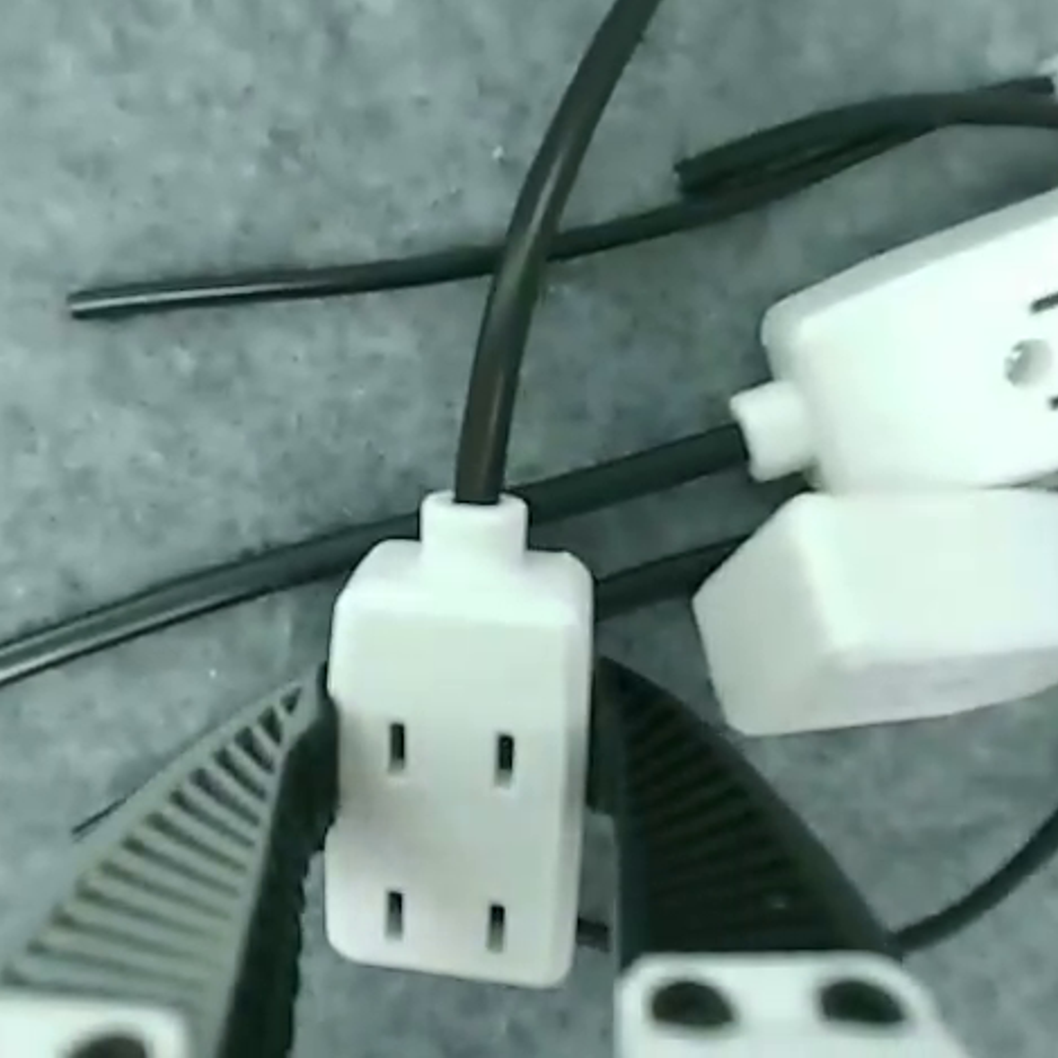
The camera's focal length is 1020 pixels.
Q: I need the width of the white outlet block at (x=459, y=797). In cm, please. A rough figure will do. Use a full sentence.
A: The physical width of the white outlet block at (x=459, y=797) comes out to 3 centimeters.
Q: how far away is the white outlet block at (x=459, y=797) from the camera in this shot
In cm, please. A rough figure will do. Use a full sentence.
A: In camera coordinates, the white outlet block at (x=459, y=797) has a depth of 11 centimeters.
